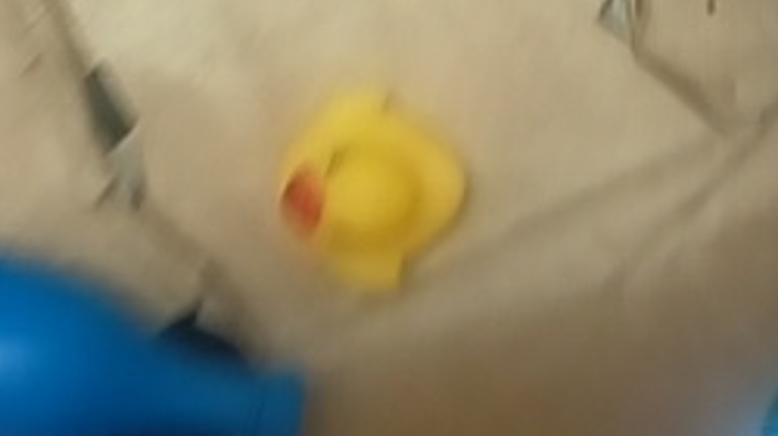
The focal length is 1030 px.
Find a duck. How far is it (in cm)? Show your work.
Location: (371, 188)
Endpoints: (303, 131), (431, 245)
Apparent span = √((431 − 303)² + (245 − 131)²) = 171 px
Physical span ≈ 3.4 cm
Depth = focal length × physical span ÷ apparent span = 1030 × 3.4 ÷ 171 = 20.5 cm
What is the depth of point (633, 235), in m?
0.207
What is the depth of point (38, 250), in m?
0.205
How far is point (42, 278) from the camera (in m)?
0.187
